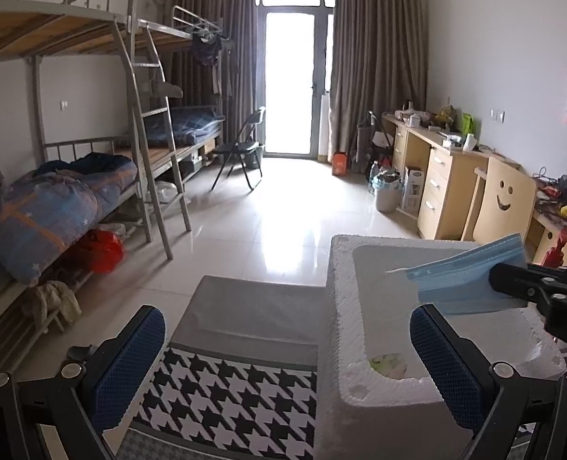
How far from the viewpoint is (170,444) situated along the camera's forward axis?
224 mm

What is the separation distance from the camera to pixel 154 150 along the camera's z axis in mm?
2361

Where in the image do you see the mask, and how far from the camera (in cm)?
(463,280), 17.3 cm

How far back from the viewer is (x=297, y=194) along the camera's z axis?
2763 mm

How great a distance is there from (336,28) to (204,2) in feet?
5.465

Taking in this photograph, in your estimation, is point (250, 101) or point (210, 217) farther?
point (250, 101)

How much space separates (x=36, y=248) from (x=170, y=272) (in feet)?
3.035

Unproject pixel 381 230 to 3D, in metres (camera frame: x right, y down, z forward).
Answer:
(0.756, 0.005, 2.216)

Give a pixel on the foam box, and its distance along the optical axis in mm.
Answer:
(341,319), 186 mm

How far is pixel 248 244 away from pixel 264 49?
2587 mm

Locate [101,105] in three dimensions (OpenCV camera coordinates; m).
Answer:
(-1.820, -1.222, 2.361)

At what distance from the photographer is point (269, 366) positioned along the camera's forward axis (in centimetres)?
32.8

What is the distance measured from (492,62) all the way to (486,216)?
150.2 centimetres

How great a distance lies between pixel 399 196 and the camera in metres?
2.441

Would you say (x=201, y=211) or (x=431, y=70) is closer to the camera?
(x=201, y=211)

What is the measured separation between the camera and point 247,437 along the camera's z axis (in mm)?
243

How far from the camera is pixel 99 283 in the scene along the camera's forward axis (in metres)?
1.477

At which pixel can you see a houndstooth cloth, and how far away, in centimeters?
(226, 400), 28.2 centimeters

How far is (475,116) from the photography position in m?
2.023

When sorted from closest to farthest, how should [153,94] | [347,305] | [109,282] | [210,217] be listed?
1. [347,305]
2. [109,282]
3. [153,94]
4. [210,217]
